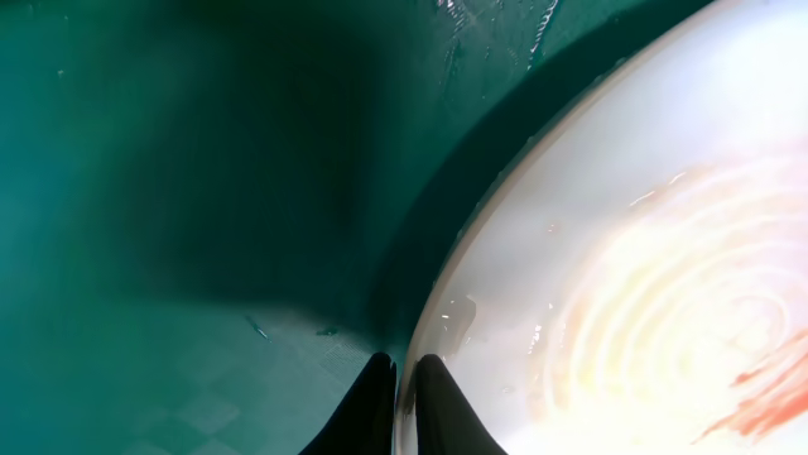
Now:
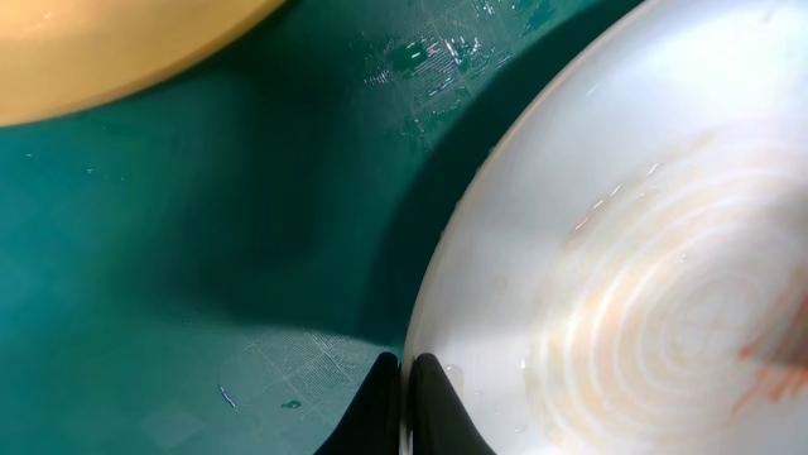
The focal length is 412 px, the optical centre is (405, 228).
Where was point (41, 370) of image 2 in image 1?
[62, 312]
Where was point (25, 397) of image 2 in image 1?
[54, 340]
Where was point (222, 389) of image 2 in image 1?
[253, 321]
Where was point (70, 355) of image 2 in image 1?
[88, 294]
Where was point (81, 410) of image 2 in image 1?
[112, 351]
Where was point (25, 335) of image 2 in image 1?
[38, 275]
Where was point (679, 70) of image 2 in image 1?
out of view
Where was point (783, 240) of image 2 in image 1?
out of view
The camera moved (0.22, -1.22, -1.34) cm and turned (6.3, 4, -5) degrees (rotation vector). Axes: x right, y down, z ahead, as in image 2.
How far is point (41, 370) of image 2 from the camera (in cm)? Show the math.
Match in image 1: (62, 312)
Lens distortion: small
With the camera's turn undone = (62, 312) rotated by (-6.3, -4, 5) degrees = (-9, 333)
Shift in x = -9 − 41 = -50 px
Pixels from centre = -9 − 405 = -414 px
Depth = (focal length × move right − pixels from centre × move ahead) ÷ shift = (412 × 0.22 − (-414) × (-1.34)) ÷ (-50) = (90.64 − 554.76) ÷ (-50) = -464.12 ÷ (-50) = 9.3 cm
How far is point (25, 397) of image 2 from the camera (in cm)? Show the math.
Match in image 1: (54, 340)
Lens distortion: small
With the camera's turn undone = (54, 340) rotated by (-6.3, -4, 5) degrees = (-24, 364)
Shift in x = -24 − 25 = -49 px
Pixels from centre = -24 − 405 = -429 px
Depth = (focal length × move right − pixels from centre × move ahead) ÷ shift = (412 × 0.22 − (-429) × (-1.34)) ÷ (-49) = (90.64 − 574.86) ÷ (-49) = -484.22 ÷ (-49) = 9.9 cm
